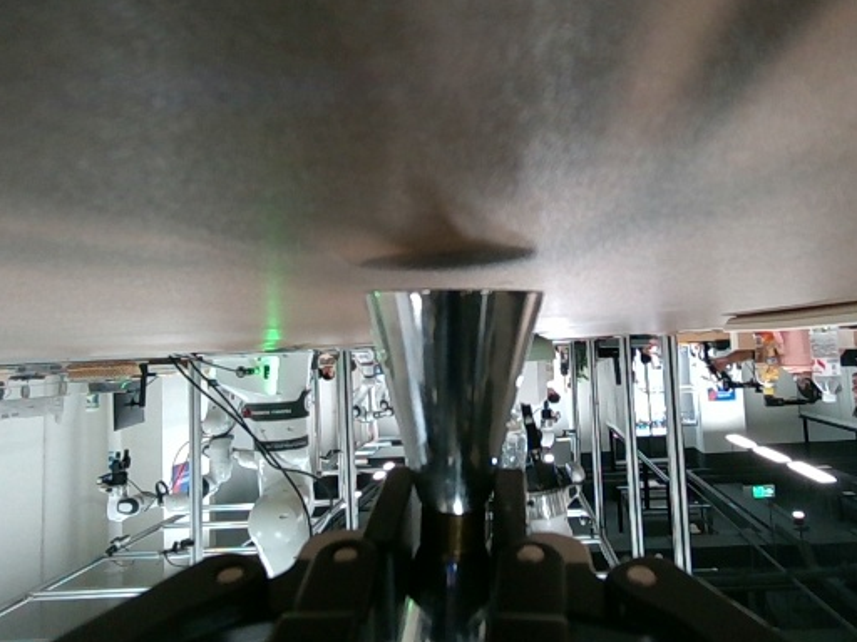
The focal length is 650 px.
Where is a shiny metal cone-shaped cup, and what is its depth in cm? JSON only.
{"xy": [452, 348], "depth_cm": 12.6}
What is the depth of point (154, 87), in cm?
5.0
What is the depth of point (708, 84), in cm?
5.5
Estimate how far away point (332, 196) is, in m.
0.087
